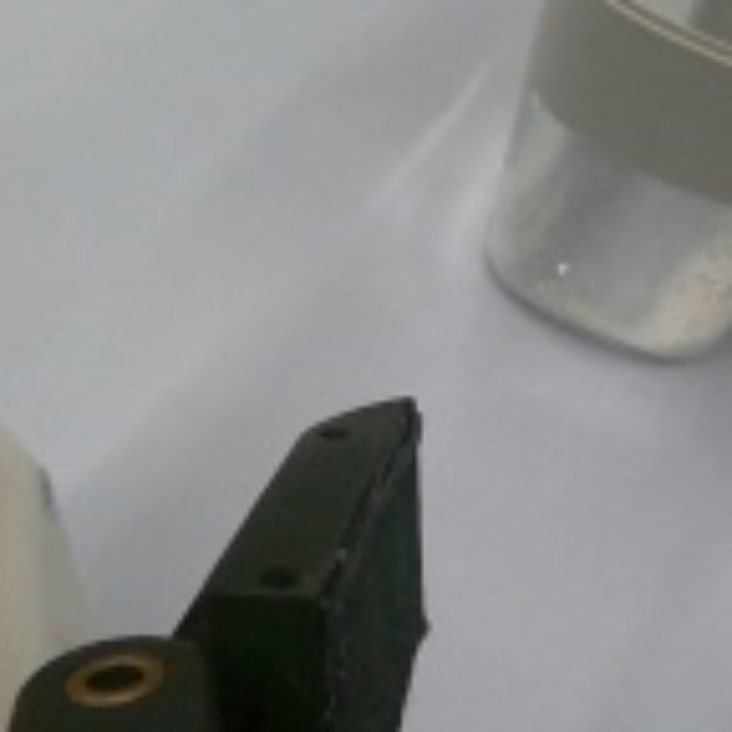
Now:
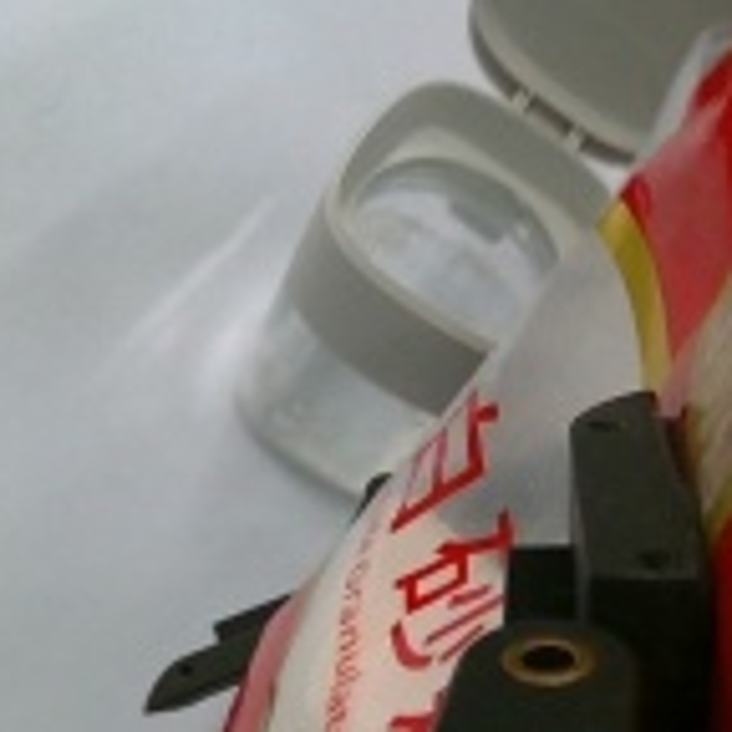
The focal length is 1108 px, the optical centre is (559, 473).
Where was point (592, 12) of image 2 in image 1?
out of view
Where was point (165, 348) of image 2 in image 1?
[403, 219]
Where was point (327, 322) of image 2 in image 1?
[590, 108]
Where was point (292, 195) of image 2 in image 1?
[516, 51]
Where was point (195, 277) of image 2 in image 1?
[425, 143]
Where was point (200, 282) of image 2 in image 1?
[431, 148]
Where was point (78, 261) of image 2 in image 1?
[302, 141]
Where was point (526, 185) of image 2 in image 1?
out of view
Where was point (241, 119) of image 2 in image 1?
out of view
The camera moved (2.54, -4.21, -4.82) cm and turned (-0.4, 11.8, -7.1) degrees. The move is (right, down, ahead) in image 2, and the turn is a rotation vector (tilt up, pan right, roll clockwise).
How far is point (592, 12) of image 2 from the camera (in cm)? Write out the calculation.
In image 1: out of view, so can't triangulate
Depth ≈ 28.1 cm
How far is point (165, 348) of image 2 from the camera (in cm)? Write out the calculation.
In image 1: (403, 219)
Lens distortion: small
Corrected for the turn = (403, 219) rotated by (0.4, -11.8, 7.1) degrees = (196, 165)
Parallax in y = 165 - 348 = -183 px
Pixels from centre = 165 - 473 = -308 px
Depth = (focal length · move down - pixels from centre · move ahead) / parallax = (1108 · (-4.21) - (-308) · (-4.82)) / (-183) = (-4664.68 - 1484.56) / (-183) = -6149.24 / (-183) = 33.6 cm
